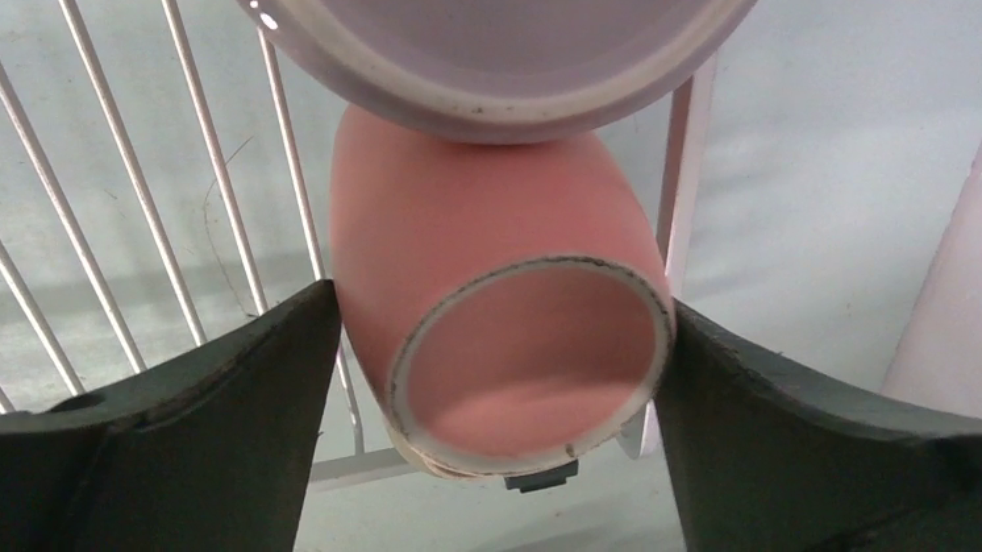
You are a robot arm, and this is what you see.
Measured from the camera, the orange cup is 9 cm away.
